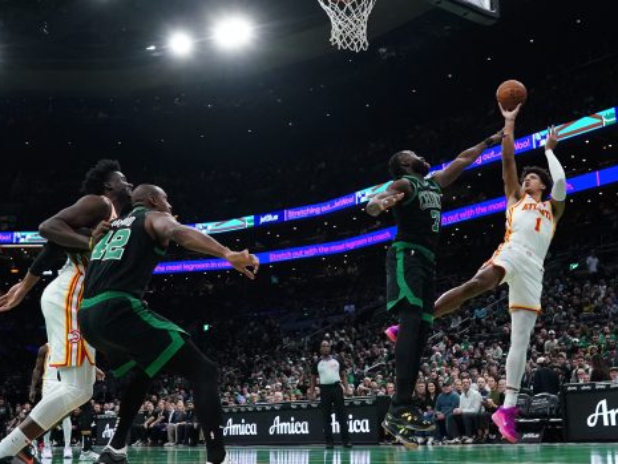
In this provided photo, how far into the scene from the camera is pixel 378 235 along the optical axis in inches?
1446

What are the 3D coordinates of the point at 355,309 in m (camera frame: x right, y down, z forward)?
(2.12, 3.51, 36.25)

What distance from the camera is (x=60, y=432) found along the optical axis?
81.4ft

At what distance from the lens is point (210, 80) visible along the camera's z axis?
38379mm

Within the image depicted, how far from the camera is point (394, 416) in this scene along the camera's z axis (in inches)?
228

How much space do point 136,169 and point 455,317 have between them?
25523 mm

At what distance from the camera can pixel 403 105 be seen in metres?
38.7

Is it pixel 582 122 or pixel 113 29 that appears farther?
pixel 113 29

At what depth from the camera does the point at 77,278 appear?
21.2ft

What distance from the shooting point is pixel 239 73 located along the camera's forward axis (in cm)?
3747

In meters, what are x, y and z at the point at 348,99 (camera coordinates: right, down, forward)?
(1.92, -6.41, 38.34)

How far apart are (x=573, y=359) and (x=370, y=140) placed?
88.6 feet

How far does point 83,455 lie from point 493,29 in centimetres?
2395

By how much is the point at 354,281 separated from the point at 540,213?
1336 inches

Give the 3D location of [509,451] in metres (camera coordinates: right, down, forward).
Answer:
(2.45, 2.68, 9.70)

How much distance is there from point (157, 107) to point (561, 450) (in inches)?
1324

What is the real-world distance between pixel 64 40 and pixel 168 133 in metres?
9.28

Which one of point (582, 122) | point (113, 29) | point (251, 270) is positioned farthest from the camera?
point (113, 29)

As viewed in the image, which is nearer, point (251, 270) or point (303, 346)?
point (251, 270)

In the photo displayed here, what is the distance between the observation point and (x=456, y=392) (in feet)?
51.4

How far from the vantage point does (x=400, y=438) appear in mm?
5824

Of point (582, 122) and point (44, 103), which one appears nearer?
point (582, 122)

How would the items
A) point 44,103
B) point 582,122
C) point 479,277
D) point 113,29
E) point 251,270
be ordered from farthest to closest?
point 44,103
point 113,29
point 582,122
point 479,277
point 251,270
